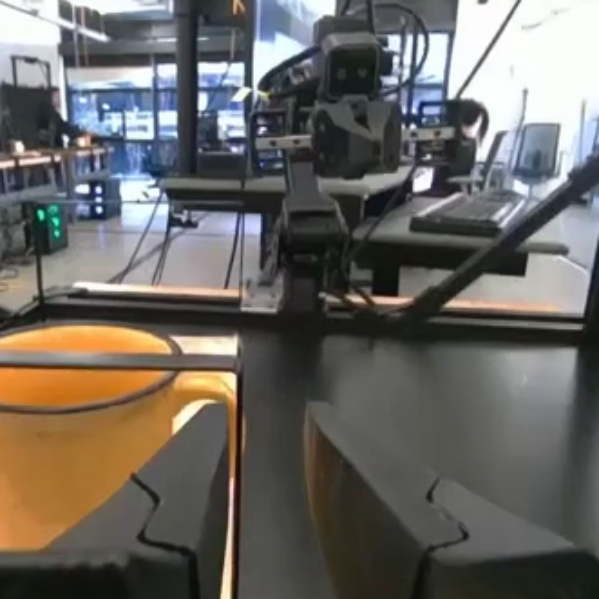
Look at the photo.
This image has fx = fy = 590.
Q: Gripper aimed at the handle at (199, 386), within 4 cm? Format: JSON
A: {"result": false}
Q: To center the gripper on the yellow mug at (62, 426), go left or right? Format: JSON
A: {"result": "left"}
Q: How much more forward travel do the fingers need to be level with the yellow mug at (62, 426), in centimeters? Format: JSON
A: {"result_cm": 11.9}
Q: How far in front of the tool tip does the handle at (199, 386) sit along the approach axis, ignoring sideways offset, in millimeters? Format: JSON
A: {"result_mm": 189}
